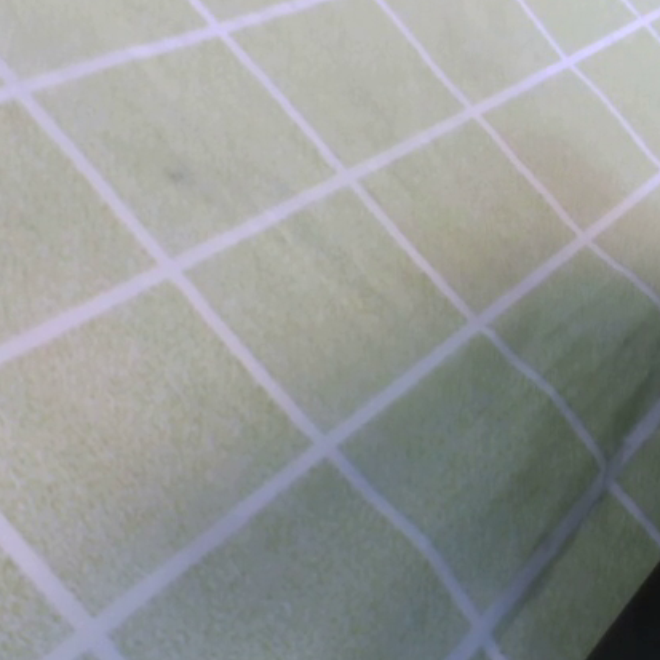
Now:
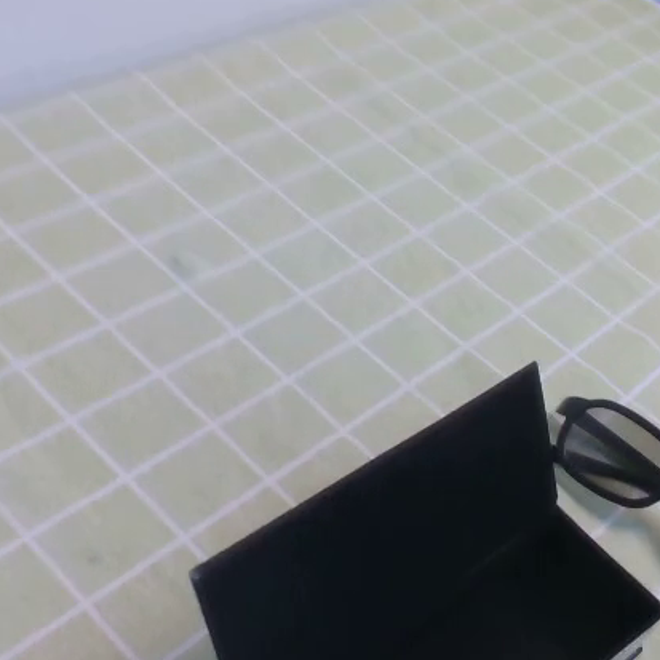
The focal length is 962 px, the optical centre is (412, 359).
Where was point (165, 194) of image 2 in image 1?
out of view
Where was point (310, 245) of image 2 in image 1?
out of view
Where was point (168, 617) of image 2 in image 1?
[346, 326]
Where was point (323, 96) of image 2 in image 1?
out of view
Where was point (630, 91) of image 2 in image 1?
out of view
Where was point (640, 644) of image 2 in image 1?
out of view
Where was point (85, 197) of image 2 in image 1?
out of view
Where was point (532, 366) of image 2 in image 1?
out of view
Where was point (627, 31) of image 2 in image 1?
out of view
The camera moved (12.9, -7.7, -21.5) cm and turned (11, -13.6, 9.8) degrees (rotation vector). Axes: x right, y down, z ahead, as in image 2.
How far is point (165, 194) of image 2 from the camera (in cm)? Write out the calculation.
In image 1: out of view, so can't triangulate
Depth by eye ≈ 57.9 cm
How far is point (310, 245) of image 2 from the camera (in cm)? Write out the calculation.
In image 1: out of view, so can't triangulate
Depth by eye ≈ 57.1 cm
